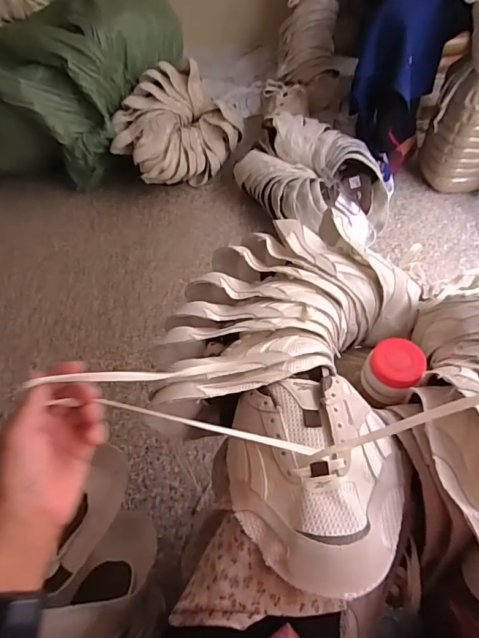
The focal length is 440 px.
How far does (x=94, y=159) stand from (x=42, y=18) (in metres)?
0.404

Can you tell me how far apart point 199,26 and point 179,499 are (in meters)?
1.803

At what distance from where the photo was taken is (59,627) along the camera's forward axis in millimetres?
466

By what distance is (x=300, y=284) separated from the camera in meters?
0.567

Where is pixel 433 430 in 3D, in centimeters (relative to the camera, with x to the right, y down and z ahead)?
(17.4, 10.1, 39.9)

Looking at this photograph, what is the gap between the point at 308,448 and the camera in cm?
38.8

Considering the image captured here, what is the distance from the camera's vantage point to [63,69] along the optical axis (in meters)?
1.170

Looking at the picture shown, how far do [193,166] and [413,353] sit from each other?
96.6cm

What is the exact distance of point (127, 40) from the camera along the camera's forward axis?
1243mm

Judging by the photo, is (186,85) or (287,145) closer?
(287,145)

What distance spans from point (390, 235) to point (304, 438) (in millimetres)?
939

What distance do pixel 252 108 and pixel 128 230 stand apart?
29.15 inches

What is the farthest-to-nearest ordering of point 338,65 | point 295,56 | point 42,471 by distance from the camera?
point 338,65
point 295,56
point 42,471

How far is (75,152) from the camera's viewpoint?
123.4cm

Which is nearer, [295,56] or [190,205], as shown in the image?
[190,205]

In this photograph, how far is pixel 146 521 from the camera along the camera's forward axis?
2.105 feet

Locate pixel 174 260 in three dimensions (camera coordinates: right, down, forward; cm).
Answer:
(-17.4, -15.7, 118.4)

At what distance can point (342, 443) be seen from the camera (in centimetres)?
39.2

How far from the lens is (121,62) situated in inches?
49.01

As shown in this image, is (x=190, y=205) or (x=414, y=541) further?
(x=190, y=205)

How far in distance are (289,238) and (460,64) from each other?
87.8 cm

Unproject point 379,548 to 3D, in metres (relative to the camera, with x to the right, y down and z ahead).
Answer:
(0.109, 0.178, 0.342)

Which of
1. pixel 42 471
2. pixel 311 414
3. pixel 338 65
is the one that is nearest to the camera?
pixel 42 471
